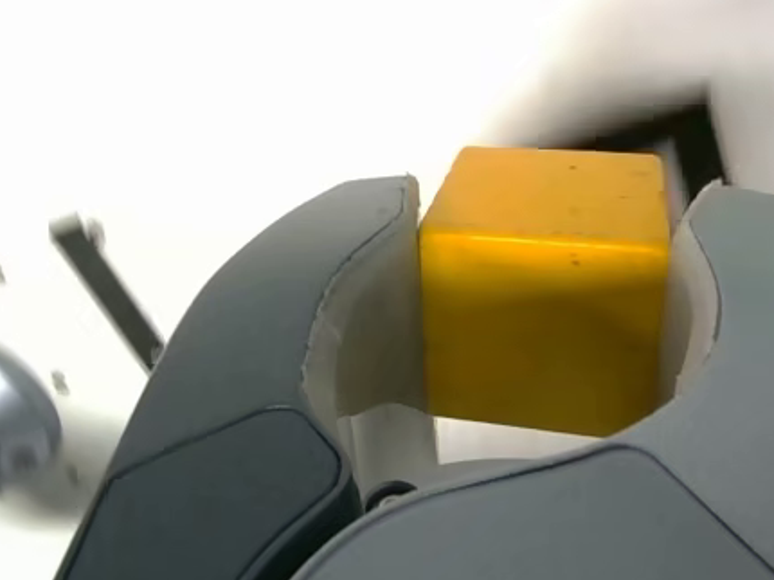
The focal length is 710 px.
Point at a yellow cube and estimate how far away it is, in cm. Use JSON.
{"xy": [540, 240], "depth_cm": 10.4}
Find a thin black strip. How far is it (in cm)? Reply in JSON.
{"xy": [69, 235], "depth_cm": 32.4}
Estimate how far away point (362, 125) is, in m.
0.279
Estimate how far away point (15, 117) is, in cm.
29.9
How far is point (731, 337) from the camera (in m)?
0.073
